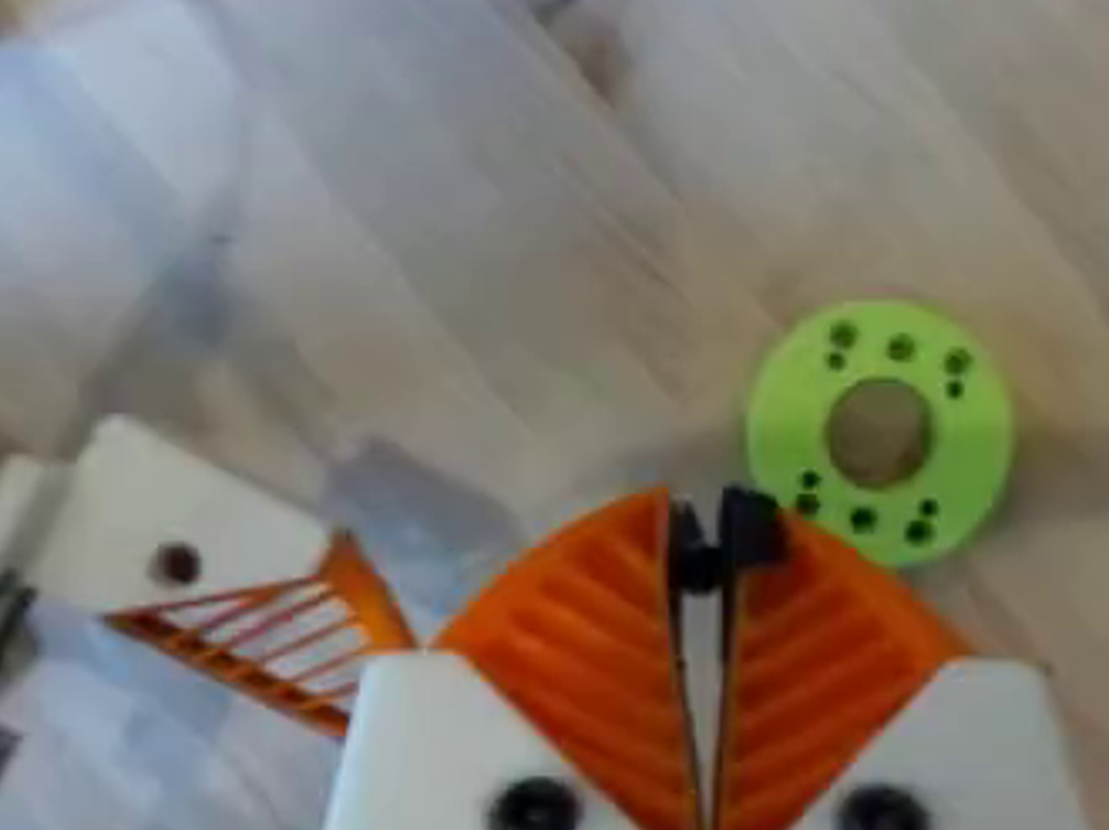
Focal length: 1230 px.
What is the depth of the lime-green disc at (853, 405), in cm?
39.8
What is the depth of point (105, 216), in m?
0.419
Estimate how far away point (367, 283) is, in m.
0.419
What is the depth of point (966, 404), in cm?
39.7
